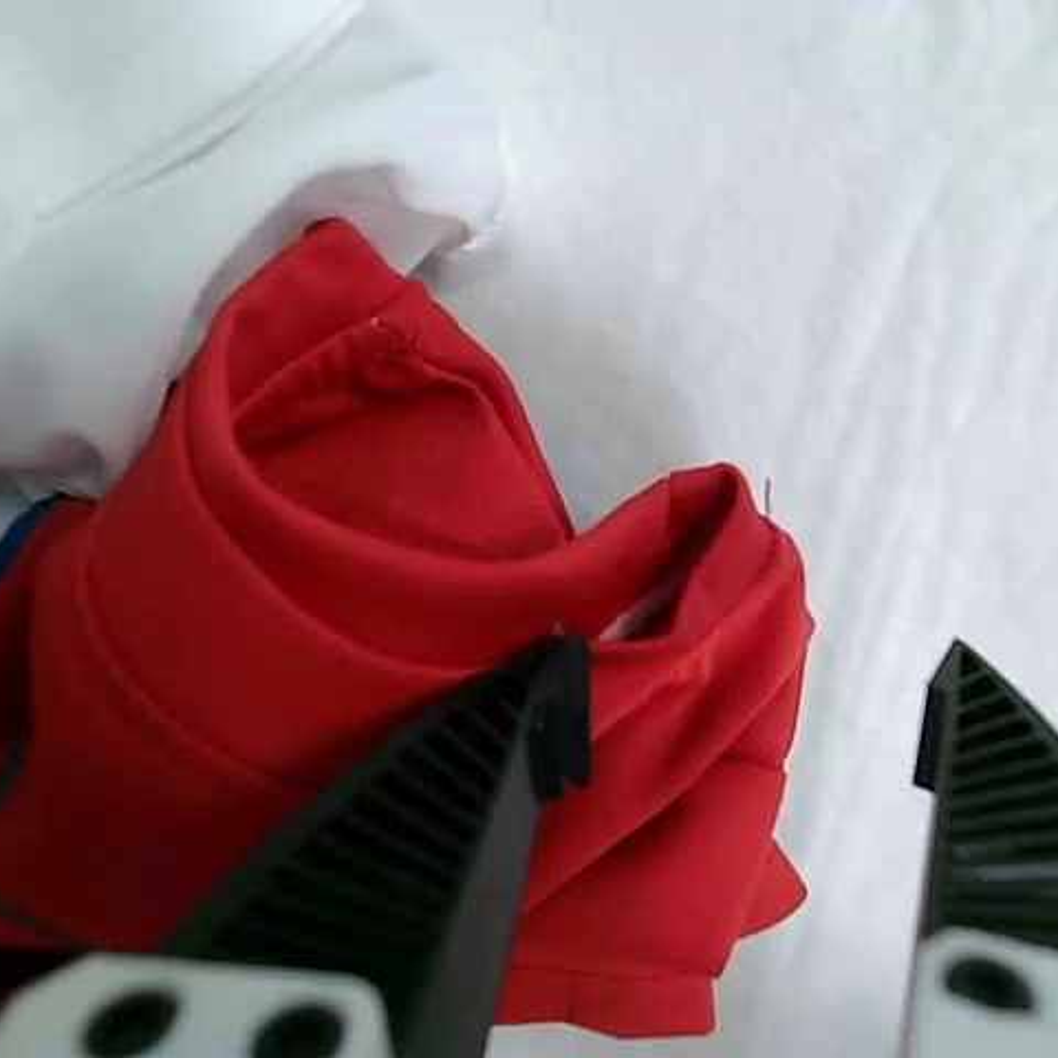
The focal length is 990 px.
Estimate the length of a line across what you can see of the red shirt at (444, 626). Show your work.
Physical span ≈ 11.9 cm
Edge pixels: (13, 560), (801, 681)
Span in pixels = √((801 - 13)² + (681 - 560)²) = 797 px
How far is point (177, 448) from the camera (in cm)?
11.3
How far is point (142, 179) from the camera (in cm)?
13.1
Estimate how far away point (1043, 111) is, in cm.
16.5
